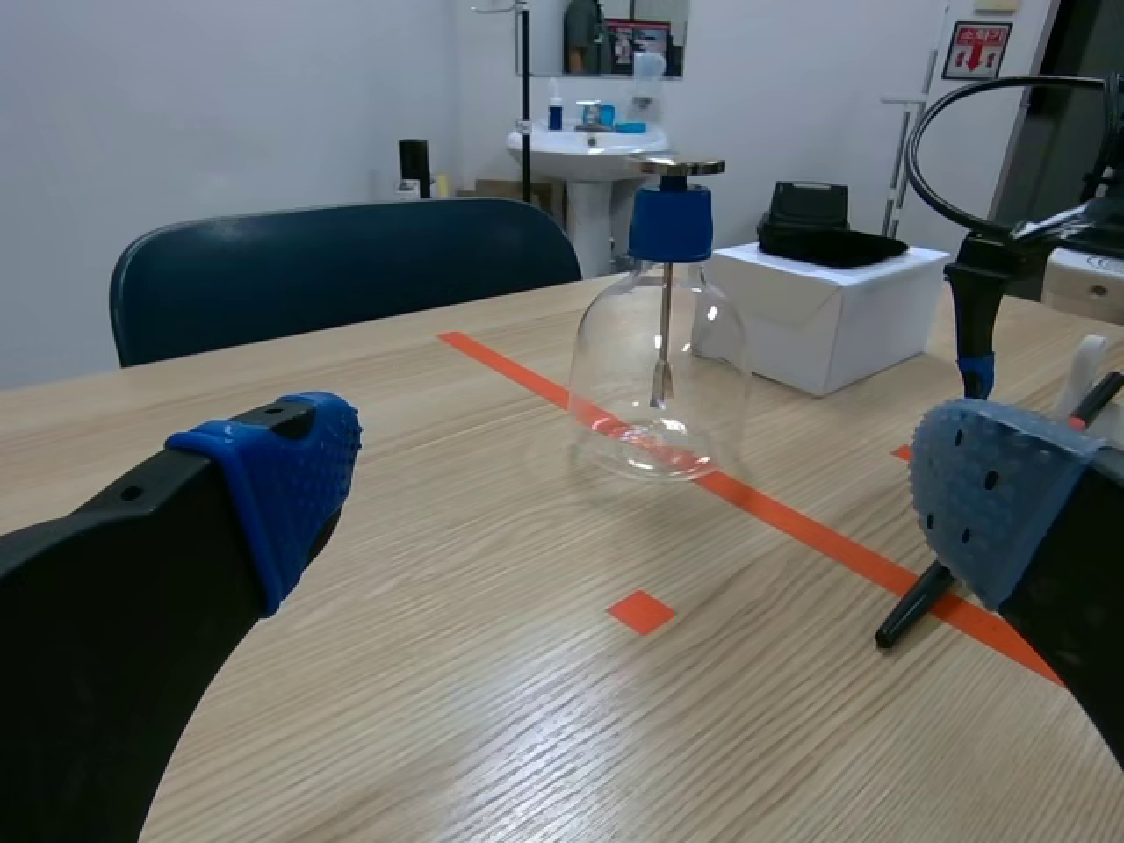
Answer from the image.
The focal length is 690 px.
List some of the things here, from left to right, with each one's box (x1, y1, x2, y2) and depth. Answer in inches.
1. dark blue chair: [111, 198, 581, 367]; 20.8 in
2. white sink: [508, 123, 669, 277]; 92.7 in
3. mirror: [530, 0, 688, 77]; 96.3 in
4. glass bottle: [569, 155, 752, 479]; 13.2 in
5. white box: [694, 244, 948, 395]; 17.7 in
6. black plastic device: [759, 183, 850, 239]; 93.6 in
7. red sign: [943, 21, 1012, 79]; 89.7 in

